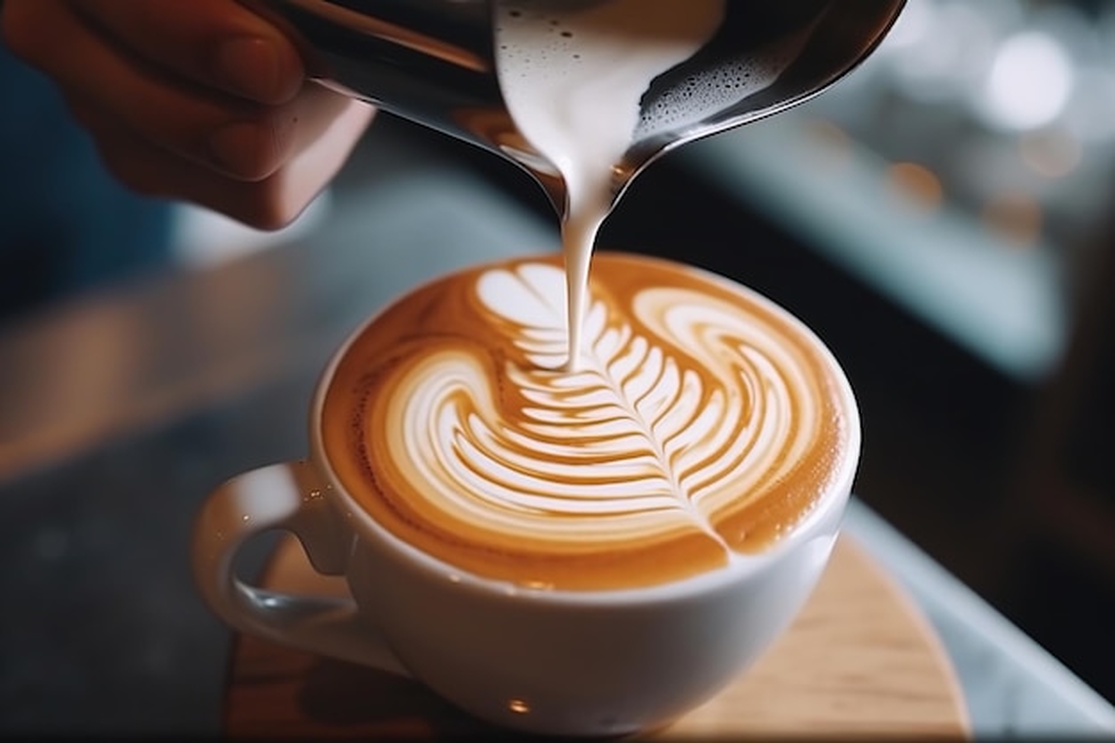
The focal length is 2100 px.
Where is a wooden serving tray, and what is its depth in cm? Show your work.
Position in the image: (781, 695)
Edge pixels: (230, 685), (952, 669)
Apparent size = √((952 − 230)² + (685 − 669)²) = 722 px
Real size ≈ 15.2 cm
Distance = focal length × real size ÷ apparent size = 2100 × 15.2 ÷ 722 = 44.2 cm
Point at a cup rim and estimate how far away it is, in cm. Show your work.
Position in the image: (634, 592)
Edge pixels: (314, 464), (848, 480)
Apparent size = √((848 − 314)² + (480 − 464)²) = 534 px
Real size ≈ 9.6 cm
Distance = focal length × real size ÷ apparent size = 2100 × 9.6 ÷ 534 = 37.8 cm
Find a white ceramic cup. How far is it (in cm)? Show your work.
Position in the image: (508, 620)
Edge pixels: (193, 562), (775, 636)
Apparent size = √((775 − 193)² + (636 − 562)²) = 587 px
Real size ≈ 10.9 cm
Distance = focal length × real size ÷ apparent size = 2100 × 10.9 ÷ 587 = 39.0 cm
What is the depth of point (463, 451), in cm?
40.2
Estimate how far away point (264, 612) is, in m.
0.419
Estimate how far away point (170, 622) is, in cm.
48.2
